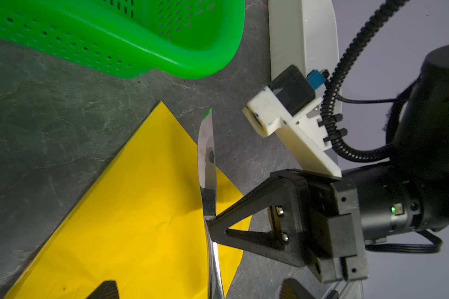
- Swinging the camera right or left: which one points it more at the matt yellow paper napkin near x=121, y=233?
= left
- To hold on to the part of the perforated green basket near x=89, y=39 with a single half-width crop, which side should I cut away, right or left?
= right
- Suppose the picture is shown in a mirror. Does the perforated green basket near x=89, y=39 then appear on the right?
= yes
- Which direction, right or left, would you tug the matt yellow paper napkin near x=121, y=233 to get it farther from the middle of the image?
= left
